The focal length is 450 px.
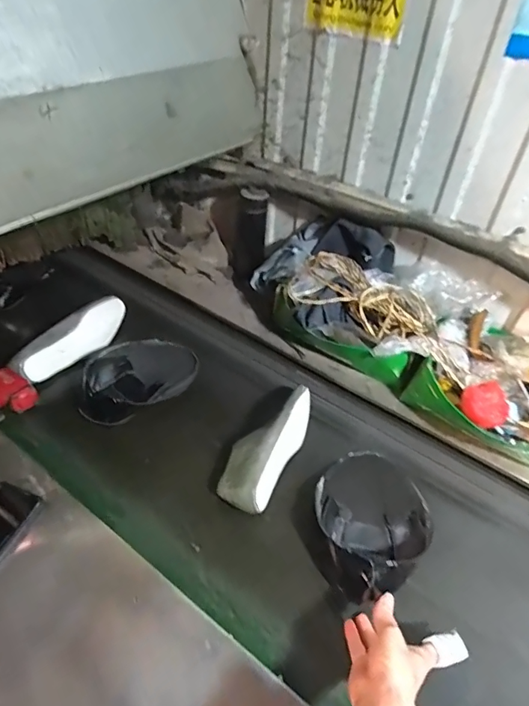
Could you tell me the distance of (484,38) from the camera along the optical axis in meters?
0.632

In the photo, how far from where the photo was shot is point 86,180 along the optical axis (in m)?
0.639

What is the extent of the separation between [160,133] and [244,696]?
737 millimetres

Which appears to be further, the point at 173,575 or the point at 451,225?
the point at 451,225

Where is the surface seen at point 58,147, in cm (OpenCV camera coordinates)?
(-25.0, -24.9, 54.2)

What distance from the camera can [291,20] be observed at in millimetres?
791

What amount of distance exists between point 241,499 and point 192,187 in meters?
0.901

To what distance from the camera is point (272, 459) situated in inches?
27.76

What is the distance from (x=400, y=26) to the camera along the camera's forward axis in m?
0.688

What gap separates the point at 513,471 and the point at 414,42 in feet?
2.337

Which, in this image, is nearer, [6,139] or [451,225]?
[6,139]

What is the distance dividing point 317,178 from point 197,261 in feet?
1.319

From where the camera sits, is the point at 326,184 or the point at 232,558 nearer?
the point at 232,558

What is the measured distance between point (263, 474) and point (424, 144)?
24.18 inches

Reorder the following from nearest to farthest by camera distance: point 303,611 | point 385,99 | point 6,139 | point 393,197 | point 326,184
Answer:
1. point 6,139
2. point 303,611
3. point 385,99
4. point 393,197
5. point 326,184

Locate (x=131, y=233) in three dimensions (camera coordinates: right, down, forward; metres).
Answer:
(-0.413, -0.372, 1.387)

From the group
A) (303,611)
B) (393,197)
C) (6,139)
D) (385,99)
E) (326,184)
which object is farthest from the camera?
(326,184)

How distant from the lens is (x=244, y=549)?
0.662m

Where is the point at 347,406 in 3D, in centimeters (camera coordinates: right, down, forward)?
(16.5, 10.6, 89.6)

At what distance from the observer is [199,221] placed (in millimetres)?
1318

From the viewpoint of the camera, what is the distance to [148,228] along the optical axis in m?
1.407

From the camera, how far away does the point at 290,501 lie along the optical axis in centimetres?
71.1

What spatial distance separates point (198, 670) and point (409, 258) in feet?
2.504
